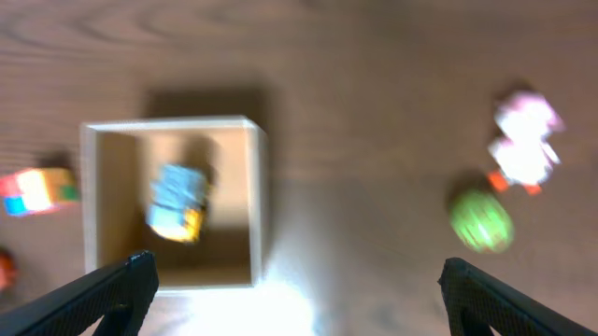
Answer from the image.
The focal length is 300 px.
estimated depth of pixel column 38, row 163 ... 0.438 m
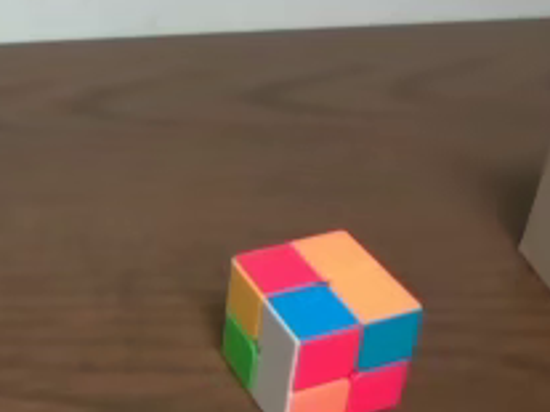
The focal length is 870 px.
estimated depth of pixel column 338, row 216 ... 0.446 m
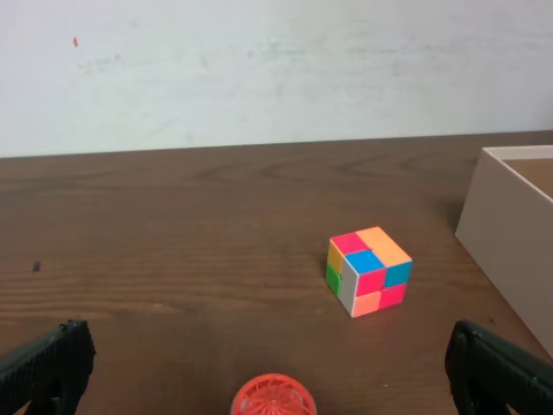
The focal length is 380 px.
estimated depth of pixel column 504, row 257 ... 0.329 m
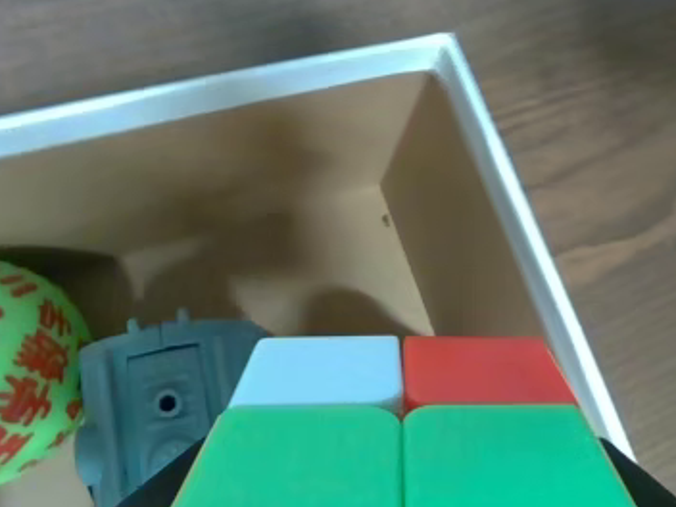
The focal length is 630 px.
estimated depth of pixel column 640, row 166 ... 0.277 m
